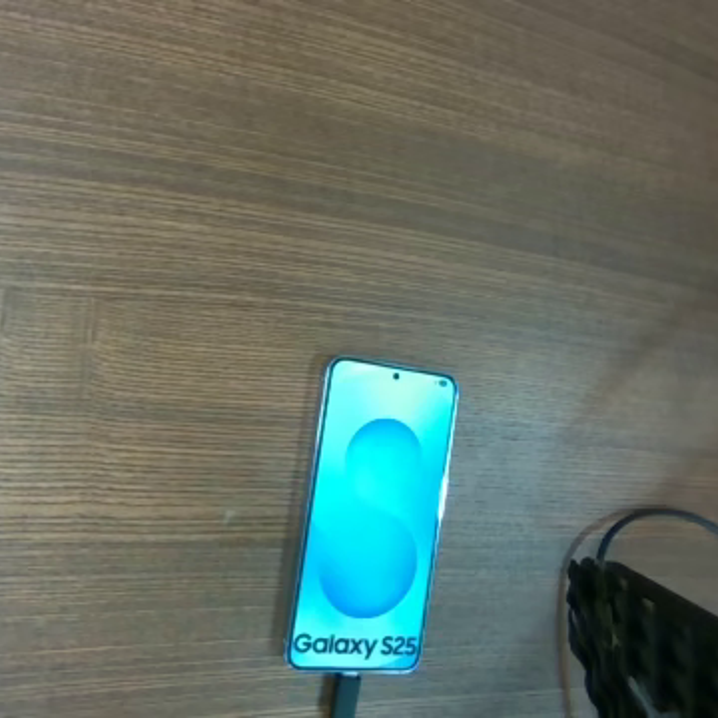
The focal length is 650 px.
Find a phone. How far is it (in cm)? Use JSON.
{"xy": [387, 415], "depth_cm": 30.9}
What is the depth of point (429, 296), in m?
0.327
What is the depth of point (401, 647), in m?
0.309
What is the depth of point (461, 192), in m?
0.335
